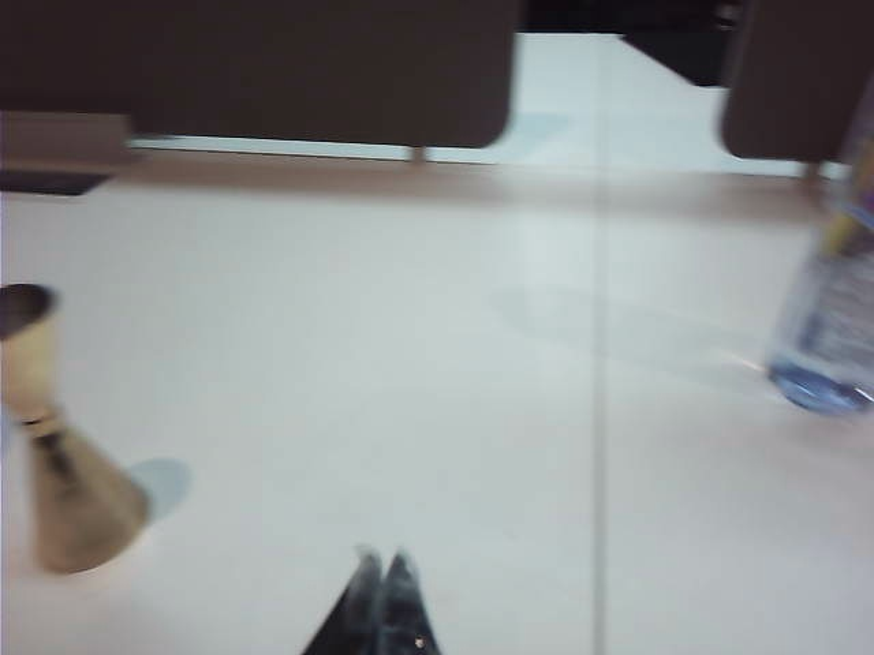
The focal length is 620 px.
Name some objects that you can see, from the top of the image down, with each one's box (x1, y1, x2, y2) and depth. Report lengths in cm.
- dark desk divider panel: [0, 0, 520, 147]; 62.9 cm
- dark desk divider panel: [722, 0, 874, 162]; 54.0 cm
- clear plastic bottle: [769, 87, 874, 415]; 35.2 cm
- gold metal jigger: [0, 284, 147, 573]; 27.8 cm

